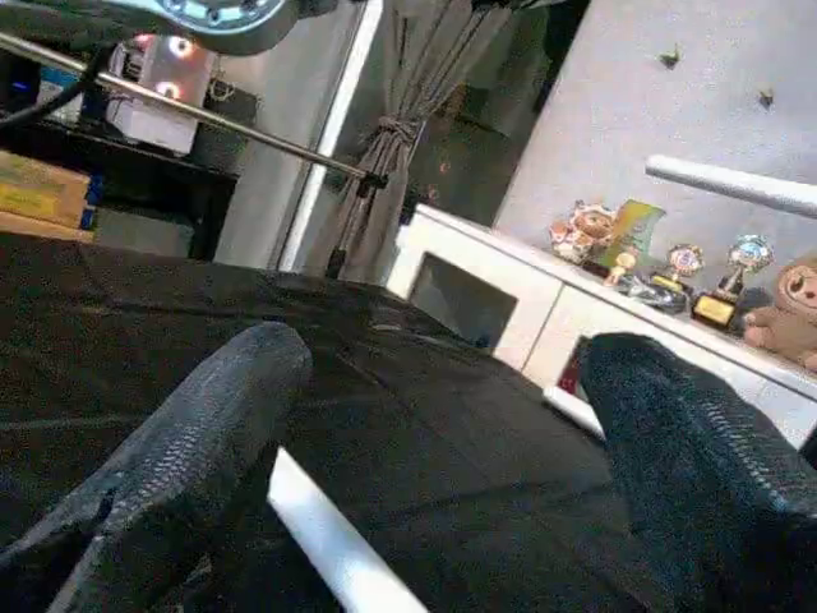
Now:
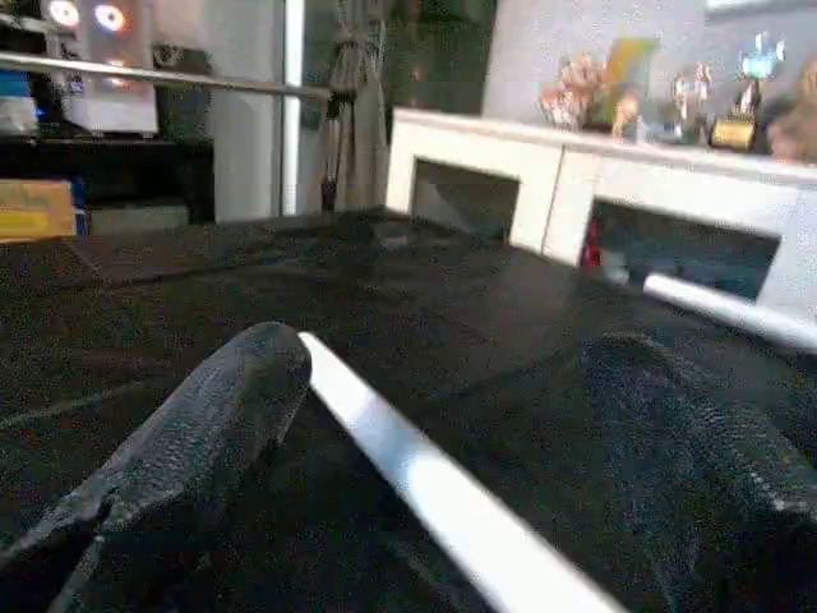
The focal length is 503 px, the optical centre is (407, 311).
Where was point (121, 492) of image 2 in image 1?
on the gripper
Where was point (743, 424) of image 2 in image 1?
on the gripper
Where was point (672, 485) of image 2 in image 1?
on the gripper
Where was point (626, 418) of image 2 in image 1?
on the gripper
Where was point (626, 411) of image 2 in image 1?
on the gripper
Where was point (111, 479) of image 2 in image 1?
on the gripper
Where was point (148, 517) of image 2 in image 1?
on the gripper
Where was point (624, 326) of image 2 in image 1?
[585, 469]
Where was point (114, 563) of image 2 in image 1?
on the gripper
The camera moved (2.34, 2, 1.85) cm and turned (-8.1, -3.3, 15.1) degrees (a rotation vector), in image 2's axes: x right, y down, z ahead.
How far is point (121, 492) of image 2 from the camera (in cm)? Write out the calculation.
Match in image 1: it moves with the camera, so can't triangulate
Estimated depth ≈ 6.0 cm
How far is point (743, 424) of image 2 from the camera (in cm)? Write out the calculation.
Match in image 1: it moves with the camera, so can't triangulate
Estimated depth ≈ 6.9 cm
